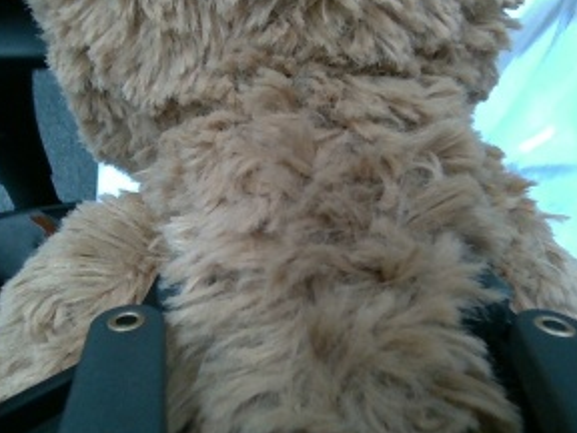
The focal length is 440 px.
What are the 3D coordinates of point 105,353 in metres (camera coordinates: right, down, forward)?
(-0.026, 0.020, 0.062)

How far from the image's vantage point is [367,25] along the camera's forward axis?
83 mm

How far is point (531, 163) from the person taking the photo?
364mm

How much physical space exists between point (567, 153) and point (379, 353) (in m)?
0.382

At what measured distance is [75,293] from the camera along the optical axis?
0.279 ft

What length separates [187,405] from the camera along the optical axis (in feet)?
0.216

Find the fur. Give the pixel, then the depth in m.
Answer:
[297, 223], 0.076 m

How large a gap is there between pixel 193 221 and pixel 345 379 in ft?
0.123

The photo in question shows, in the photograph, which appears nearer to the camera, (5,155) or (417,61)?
(417,61)

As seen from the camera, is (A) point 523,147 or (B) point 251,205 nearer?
(B) point 251,205

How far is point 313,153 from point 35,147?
49.6 cm

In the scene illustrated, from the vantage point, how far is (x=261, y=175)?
0.078 m

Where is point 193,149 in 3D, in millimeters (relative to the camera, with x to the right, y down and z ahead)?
(-18, -13, 83)

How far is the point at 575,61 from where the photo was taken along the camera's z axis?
1.376 feet

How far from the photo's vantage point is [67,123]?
3.741ft

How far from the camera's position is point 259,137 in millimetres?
81
